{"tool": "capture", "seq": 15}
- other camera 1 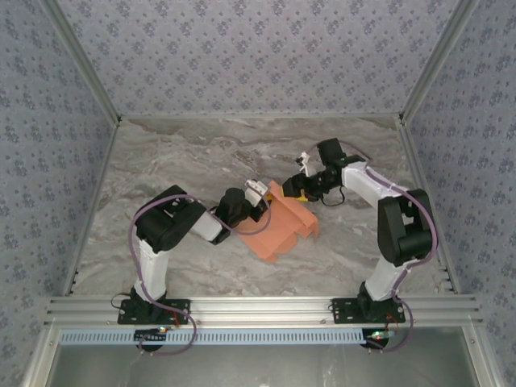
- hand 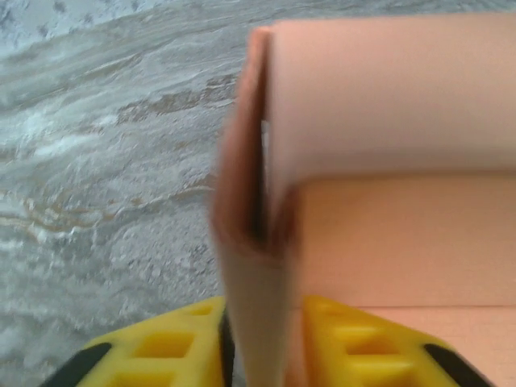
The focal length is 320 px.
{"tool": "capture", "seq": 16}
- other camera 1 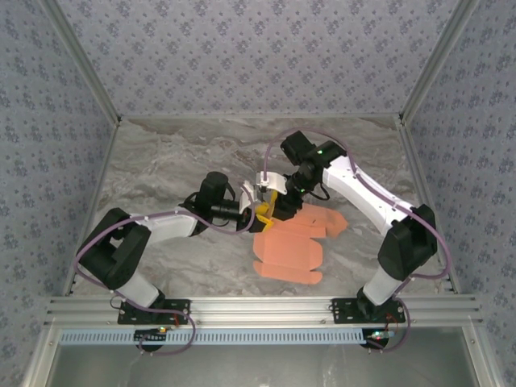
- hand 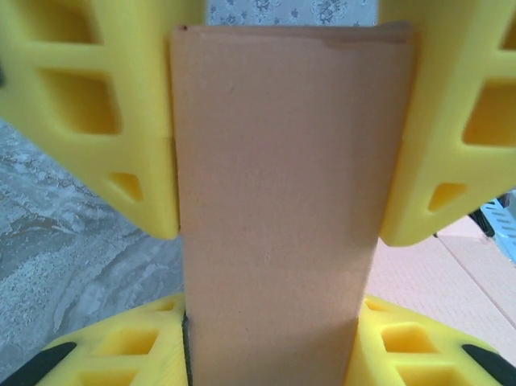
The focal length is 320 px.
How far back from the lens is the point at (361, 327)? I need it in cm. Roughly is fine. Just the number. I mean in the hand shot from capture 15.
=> 7
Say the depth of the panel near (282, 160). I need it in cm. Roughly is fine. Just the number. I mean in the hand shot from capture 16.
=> 6
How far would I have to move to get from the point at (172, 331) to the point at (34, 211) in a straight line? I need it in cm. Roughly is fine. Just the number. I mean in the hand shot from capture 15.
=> 14
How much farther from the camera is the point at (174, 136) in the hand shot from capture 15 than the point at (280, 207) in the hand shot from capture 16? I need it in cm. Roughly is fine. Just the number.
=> 14
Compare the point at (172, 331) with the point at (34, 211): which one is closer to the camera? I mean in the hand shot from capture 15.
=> point at (172, 331)
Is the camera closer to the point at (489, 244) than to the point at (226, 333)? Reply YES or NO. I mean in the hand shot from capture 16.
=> NO
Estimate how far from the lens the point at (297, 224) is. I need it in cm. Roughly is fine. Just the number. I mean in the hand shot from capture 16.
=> 6
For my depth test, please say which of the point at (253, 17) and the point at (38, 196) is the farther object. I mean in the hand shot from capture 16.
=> point at (253, 17)
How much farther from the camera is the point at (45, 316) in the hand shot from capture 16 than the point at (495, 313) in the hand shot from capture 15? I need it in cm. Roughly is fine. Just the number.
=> 9
